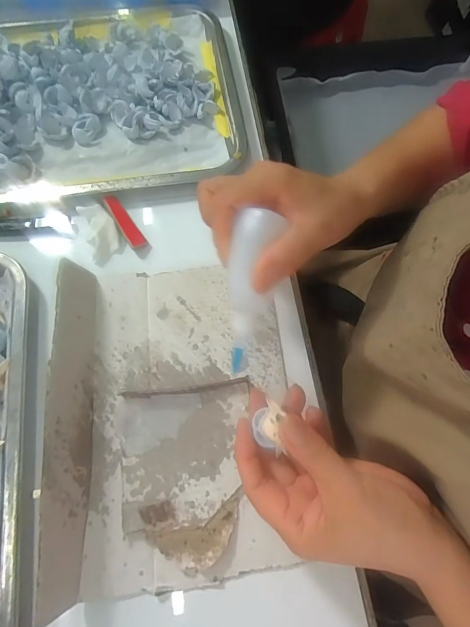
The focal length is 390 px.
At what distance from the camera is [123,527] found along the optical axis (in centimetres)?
28.7

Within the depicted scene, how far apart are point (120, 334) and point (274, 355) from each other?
0.432ft

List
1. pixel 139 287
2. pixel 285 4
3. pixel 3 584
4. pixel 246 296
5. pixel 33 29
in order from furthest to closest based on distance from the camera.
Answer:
1. pixel 285 4
2. pixel 33 29
3. pixel 139 287
4. pixel 3 584
5. pixel 246 296

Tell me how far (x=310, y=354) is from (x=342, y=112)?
0.62 metres

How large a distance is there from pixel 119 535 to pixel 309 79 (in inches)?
30.54

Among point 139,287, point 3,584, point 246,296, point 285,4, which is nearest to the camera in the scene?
point 246,296

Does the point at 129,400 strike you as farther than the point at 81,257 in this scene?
No

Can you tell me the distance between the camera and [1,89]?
380 mm

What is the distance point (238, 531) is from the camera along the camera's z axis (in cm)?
29.0

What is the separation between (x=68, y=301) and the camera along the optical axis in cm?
30.5

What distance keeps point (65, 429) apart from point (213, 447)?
0.11m

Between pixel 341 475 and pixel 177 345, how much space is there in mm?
162

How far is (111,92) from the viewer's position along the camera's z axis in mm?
405

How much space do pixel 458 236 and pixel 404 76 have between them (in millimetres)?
704

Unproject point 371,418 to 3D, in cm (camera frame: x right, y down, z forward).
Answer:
(9.3, 7.1, 27.5)

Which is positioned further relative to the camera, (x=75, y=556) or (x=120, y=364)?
(x=120, y=364)

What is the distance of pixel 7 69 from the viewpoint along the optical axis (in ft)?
1.27

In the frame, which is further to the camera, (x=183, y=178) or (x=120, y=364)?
(x=183, y=178)

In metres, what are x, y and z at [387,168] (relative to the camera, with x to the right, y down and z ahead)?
(0.125, -0.120, 0.310)

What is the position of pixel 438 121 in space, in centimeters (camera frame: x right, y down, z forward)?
(18.3, -17.3, 33.5)

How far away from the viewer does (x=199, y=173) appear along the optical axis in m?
0.38

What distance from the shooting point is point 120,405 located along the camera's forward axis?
1.024 ft

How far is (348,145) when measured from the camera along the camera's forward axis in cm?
77.4
